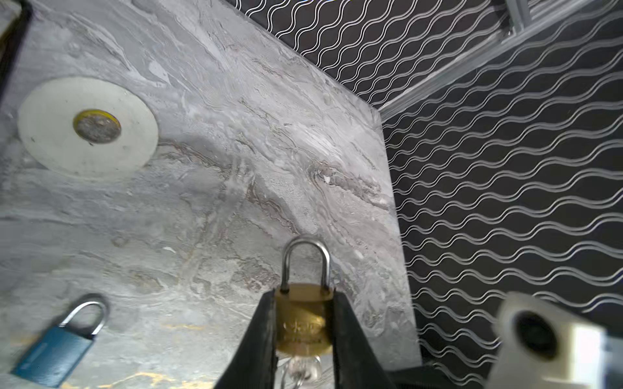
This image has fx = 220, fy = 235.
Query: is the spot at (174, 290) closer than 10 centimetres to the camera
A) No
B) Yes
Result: A
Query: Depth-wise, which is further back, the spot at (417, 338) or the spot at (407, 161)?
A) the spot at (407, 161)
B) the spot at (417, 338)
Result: A
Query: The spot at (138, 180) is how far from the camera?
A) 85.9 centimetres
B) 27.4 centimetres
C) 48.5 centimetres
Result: B
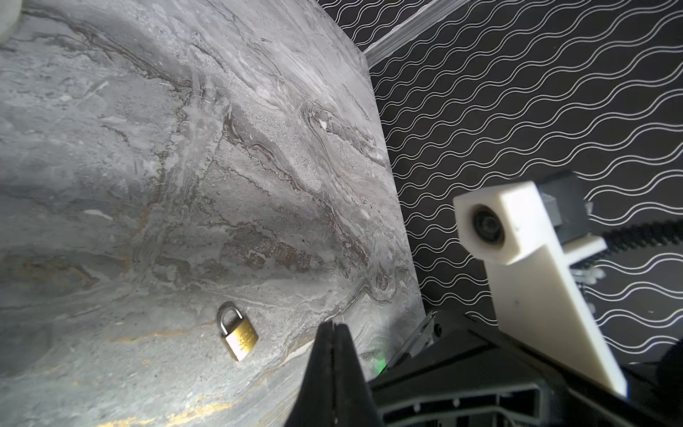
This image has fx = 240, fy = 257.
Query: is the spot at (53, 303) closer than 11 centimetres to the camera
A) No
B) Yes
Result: A
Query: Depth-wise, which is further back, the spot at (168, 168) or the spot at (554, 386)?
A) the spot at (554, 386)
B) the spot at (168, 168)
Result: B
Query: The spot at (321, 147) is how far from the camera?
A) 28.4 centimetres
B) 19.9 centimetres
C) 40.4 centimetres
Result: C
